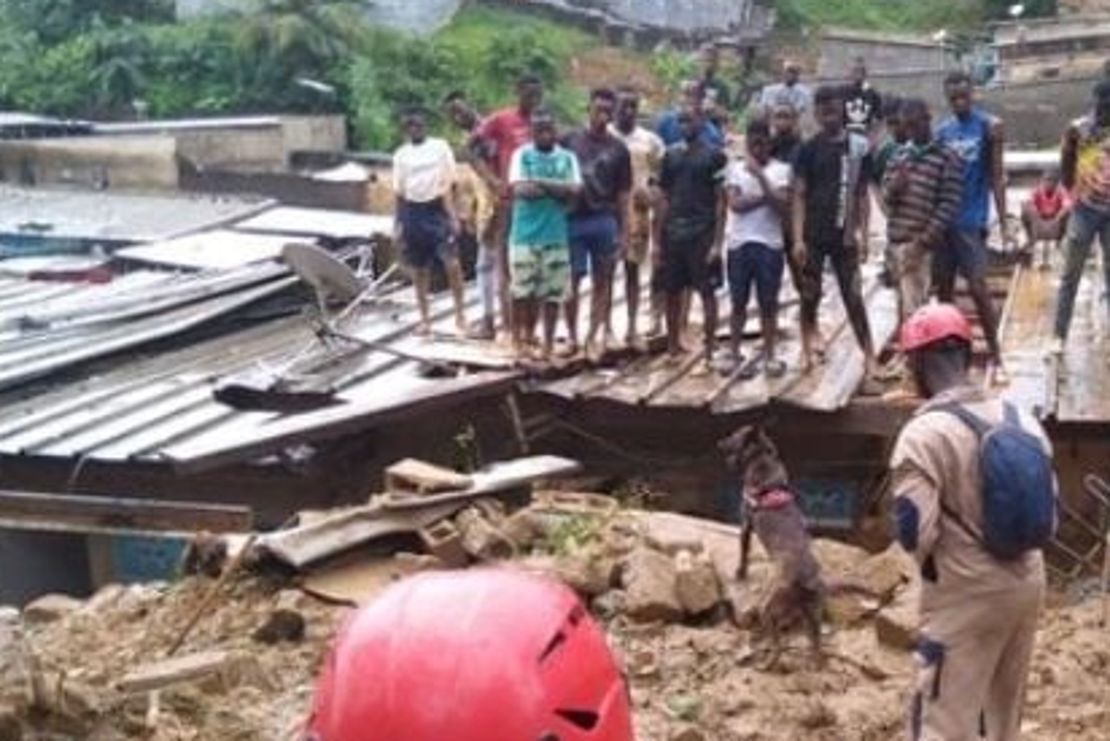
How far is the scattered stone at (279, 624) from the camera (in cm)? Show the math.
Endpoints: (252, 633), (304, 633)
Actual span ≈ 23.4 cm
Span in pixels = 304 − 252 = 52 px
Focal length ≈ 1400 px
Distance from the camera = focal length × actual span / span in pixels = 1400 × 23.4 / 52 = 630.0 cm
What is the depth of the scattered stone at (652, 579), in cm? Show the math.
Endpoints: (647, 546), (647, 621)
Actual span ≈ 34.4 cm
Span in pixels = 621 − 546 = 75 px
Distance from the camera = focal length × actual span / span in pixels = 1400 × 34.4 / 75 = 642.1 cm
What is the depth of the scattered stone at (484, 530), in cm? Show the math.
Endpoints: (479, 501), (493, 561)
Actual span ≈ 30.2 cm
Span in pixels = √((493 − 479)² + (561 − 501)²) = 62 px
Distance from the camera = focal length × actual span / span in pixels = 1400 × 30.2 / 62 = 681.9 cm
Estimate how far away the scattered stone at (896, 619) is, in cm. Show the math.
Endpoints: (906, 583), (906, 650)
Actual span ≈ 29.6 cm
Span in pixels = 650 − 583 = 67 px
Distance from the camera = focal length × actual span / span in pixels = 1400 × 29.6 / 67 = 618.5 cm
